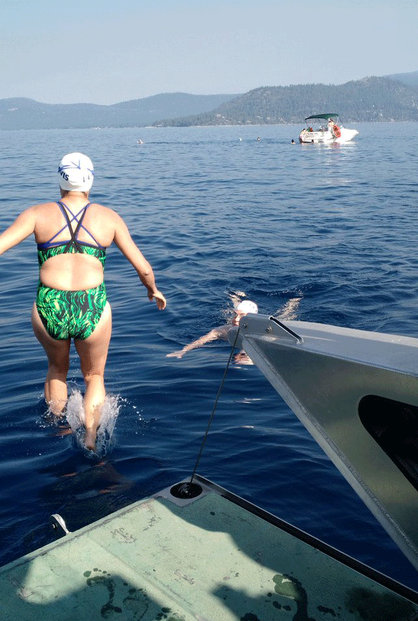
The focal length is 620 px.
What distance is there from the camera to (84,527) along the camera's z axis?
329 centimetres

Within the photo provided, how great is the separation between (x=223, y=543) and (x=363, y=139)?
74.4 m

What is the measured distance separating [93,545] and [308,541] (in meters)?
1.08

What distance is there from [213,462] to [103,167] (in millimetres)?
33183

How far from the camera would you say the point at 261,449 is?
5.18 m

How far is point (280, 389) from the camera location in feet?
9.62

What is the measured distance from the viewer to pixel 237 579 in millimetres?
2881

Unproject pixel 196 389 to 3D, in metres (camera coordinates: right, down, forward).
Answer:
(-0.13, 0.83, 6.56)

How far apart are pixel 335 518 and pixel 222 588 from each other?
1.55 meters

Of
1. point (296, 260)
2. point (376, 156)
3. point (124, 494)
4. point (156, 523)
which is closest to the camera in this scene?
point (156, 523)

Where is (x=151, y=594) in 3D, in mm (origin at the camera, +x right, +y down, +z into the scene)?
(-256, 1263, 2777)

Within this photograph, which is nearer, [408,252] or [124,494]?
[124,494]

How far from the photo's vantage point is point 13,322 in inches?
353

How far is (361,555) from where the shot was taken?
12.5 feet

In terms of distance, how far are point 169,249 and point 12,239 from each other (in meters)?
9.90

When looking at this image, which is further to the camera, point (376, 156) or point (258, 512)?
point (376, 156)

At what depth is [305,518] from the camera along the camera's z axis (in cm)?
416

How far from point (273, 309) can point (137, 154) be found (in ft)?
143

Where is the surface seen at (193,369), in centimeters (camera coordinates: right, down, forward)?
(-18, 67, 718)

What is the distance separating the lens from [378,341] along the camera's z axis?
8.89ft

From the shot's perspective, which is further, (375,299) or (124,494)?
(375,299)

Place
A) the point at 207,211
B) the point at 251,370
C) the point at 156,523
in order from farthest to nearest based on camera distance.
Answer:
the point at 207,211, the point at 251,370, the point at 156,523

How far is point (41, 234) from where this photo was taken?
4.30m
